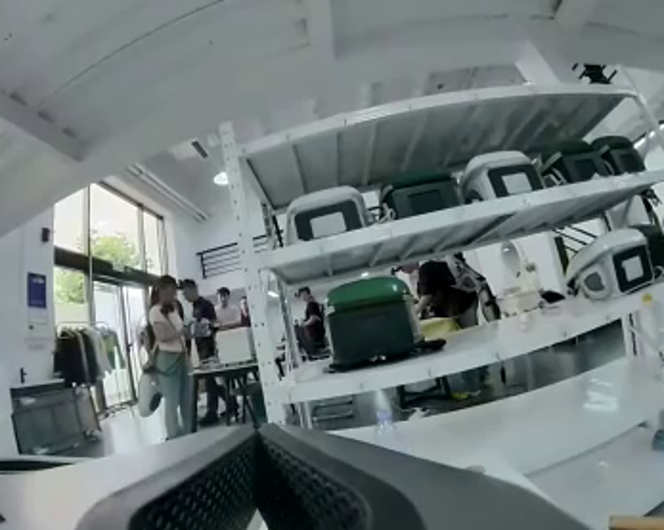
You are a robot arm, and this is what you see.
Query: Compute the depth of pixel 324,175 in camera coordinates. (in m)
Result: roughly 1.33 m
Query: For this photo, is pixel 6,226 or pixel 395,286 closer to the camera?
Result: pixel 395,286
Query: If I'm looking through this camera, how far away is pixel 180,209? (in m)
Result: roughly 5.68 m
Query: Looking at this photo, what's the depth of pixel 67,435? (in m)
Result: roughly 1.90 m
Query: What's the depth to pixel 295,20? (in m)
Result: roughly 1.44 m
Query: distance from camera to pixel 178,104? (in m)
Result: roughly 1.62 m
Query: How far is pixel 178,104 to pixel 395,286? (in m)
Result: roughly 1.79 m
Query: Tell me how far it is between pixel 324,175 and pixel 180,209. (in m)
Result: roughly 5.48 m
